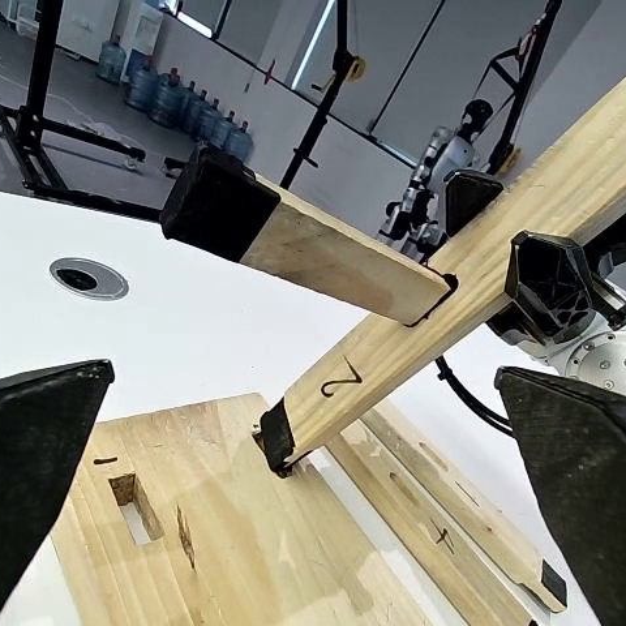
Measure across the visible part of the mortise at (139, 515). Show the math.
Real size ≈ 3.3 cm
Edge pixels: (119, 476), (152, 540)
Apparent size = sqrt((152 - 119)^2 + (540 - 476)^2) = 72 px
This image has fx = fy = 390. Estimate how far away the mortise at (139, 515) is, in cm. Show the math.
Distance from the camera = focal length * real size / apparent size = 390 * 3.3 / 72 = 17.9 cm
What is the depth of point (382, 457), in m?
0.31
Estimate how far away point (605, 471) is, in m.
0.06
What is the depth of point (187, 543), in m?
0.18
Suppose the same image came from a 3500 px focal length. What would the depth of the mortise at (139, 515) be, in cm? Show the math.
Distance from the camera = focal length * real size / apparent size = 3500 * 3.3 / 72 = 160.4 cm
